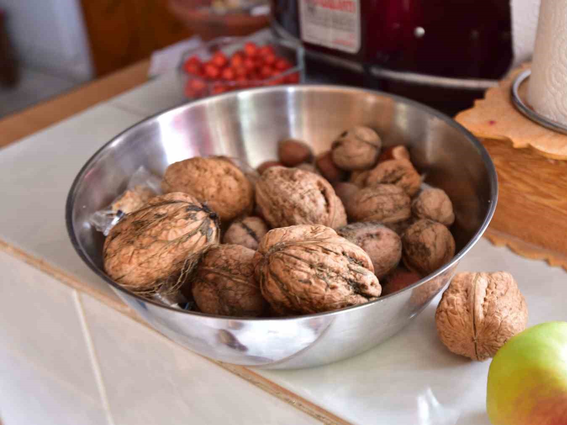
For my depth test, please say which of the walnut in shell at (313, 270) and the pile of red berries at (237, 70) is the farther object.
the pile of red berries
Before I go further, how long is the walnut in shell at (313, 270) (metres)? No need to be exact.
0.06 metres
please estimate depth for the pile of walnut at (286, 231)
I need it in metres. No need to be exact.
0.44 metres
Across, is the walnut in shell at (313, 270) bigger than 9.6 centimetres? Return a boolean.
false
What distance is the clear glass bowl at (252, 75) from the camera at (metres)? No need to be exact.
0.69 metres
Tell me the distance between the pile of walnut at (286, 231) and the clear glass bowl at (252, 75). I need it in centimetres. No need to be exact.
28 centimetres
